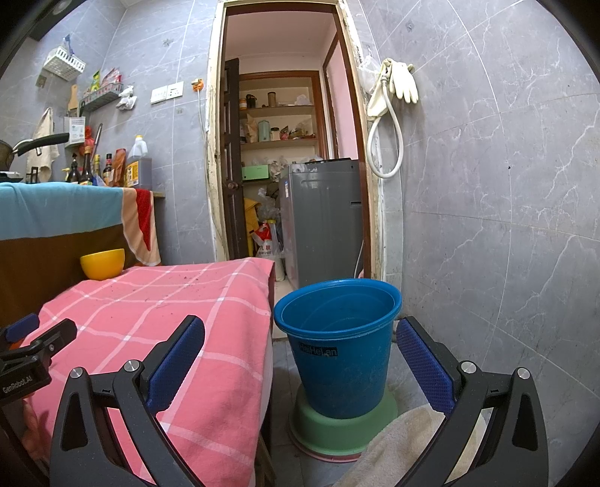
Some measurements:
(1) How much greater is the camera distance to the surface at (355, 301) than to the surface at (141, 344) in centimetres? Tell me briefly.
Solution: Just about 36.4 cm.
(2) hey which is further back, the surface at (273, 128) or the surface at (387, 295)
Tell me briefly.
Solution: Looks like the surface at (273, 128).
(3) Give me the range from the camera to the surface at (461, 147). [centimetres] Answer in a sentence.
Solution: I'd estimate 52.9 cm.
